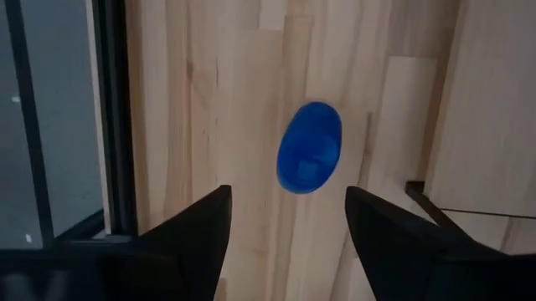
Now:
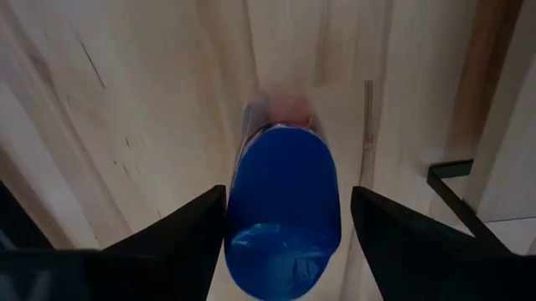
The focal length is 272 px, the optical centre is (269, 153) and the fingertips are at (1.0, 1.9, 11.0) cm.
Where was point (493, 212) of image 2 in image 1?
[442, 202]
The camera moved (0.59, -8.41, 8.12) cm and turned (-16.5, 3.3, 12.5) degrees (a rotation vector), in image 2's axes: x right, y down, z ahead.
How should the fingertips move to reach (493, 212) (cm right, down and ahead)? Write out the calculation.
Same point in image 1: (442, 202)
Lens distortion: small
With the camera's turn undone = (442, 202) rotated by (16.5, -3.3, -12.5) degrees = (420, 87)
Parallax in y = 87 - 212 = -125 px
Pixels from centre = 87 - 153 = -66 px
Depth = (focal length · move down - pixels from centre · move ahead) / parallax = (272 · (-8.41) - (-66) · 8.12) / (-125) = (-2287.52 - (-535.92)) / (-125) = -1751.6 / (-125) = 14.0 cm
Right of the camera ≈ 11.7 cm
Down from the camera ≈ 3.1 cm
From the fingertips = (right, down, depth) - fingertips = (11.7, 3.1, 14.0) - (1.0, 1.9, 11.0) = (10.7, 1.2, 3.0) cm
If I closed now, would that point be between the fingertips? no
